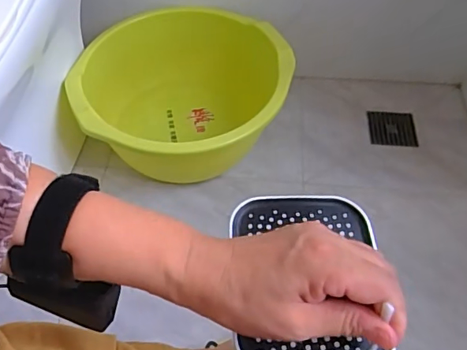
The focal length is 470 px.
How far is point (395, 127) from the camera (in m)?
1.011
